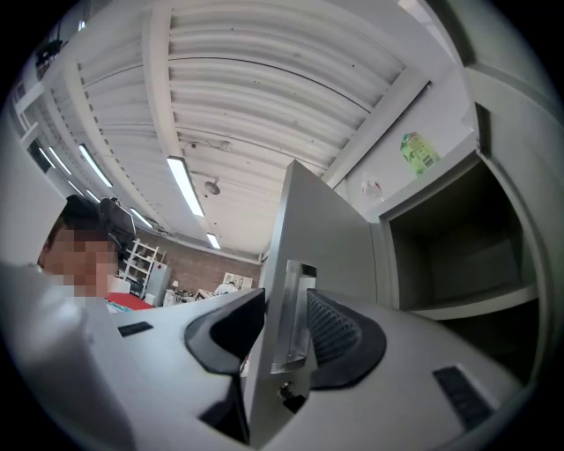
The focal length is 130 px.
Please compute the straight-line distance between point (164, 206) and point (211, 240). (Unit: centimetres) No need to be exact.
Roughly 156 centimetres.
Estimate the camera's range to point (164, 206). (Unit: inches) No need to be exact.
Roughly 109 inches.
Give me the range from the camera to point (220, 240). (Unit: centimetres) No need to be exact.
Roughly 438 centimetres.
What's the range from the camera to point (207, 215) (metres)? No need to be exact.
Roughly 2.84 metres.
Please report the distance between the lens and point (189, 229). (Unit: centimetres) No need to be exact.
Roughly 383 centimetres.
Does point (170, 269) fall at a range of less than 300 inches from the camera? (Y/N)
Y.
